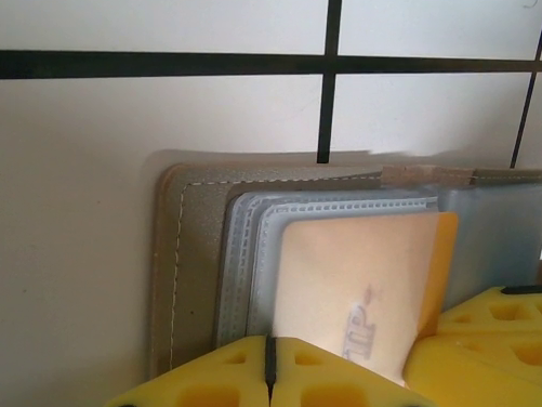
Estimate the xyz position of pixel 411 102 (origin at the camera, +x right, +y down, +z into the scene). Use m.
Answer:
(0.037, -0.027, 0.114)

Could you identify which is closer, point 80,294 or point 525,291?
point 80,294

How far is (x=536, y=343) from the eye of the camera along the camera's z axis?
109 mm

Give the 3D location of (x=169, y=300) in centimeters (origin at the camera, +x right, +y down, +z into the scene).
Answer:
(-2.0, 1.9, 8.3)

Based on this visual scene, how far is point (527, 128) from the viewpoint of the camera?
16.0 cm

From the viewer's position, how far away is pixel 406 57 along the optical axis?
0.108 m

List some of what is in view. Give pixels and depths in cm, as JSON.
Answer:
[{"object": "orange-tan card", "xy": [353, 281], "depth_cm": 10.2}]

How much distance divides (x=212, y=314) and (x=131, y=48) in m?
0.052

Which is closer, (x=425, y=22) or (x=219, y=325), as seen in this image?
(x=219, y=325)

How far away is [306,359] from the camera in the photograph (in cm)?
8.0

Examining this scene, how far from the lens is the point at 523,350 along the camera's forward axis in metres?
0.110

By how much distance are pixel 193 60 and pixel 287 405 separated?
58 mm

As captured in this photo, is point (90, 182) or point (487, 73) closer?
point (90, 182)

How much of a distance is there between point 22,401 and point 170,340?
0.089 ft

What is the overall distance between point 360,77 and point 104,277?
0.071 metres

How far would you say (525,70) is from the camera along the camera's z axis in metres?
0.147

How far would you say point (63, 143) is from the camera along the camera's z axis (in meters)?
0.066

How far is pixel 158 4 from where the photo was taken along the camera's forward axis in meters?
0.068
